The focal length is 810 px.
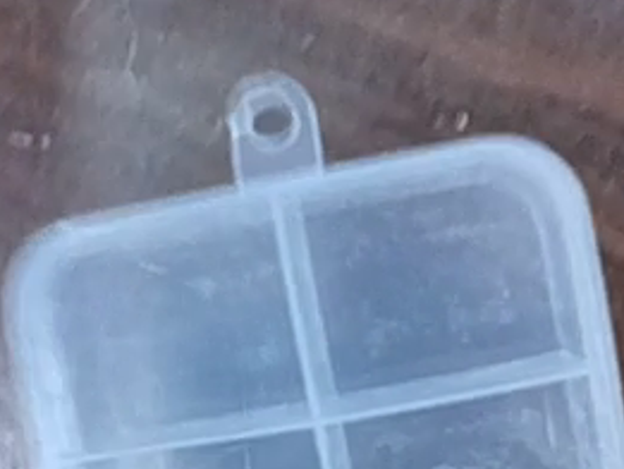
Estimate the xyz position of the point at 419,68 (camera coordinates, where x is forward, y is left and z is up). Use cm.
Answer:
(11.6, -1.5, 2.4)

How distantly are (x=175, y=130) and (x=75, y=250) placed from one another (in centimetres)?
2.4

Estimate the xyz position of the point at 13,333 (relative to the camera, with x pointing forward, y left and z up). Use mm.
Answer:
(122, 47, -15)

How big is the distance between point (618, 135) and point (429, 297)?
3.7cm

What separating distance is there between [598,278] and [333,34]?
52mm

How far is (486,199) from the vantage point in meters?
0.110

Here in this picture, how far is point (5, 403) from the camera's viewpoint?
122mm

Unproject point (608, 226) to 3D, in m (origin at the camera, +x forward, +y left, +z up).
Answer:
(0.110, -0.042, 0.001)

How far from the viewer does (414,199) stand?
11.0 cm

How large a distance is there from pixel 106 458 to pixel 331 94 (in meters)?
0.063

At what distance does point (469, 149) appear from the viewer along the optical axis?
0.114 meters

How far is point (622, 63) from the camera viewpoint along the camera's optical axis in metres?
0.112

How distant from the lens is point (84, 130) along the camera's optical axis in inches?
4.84

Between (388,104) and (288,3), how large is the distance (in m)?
0.022

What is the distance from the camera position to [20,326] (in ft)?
0.400

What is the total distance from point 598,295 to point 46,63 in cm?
9.2

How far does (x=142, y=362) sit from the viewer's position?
0.114 m

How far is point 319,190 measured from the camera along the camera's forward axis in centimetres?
11.3
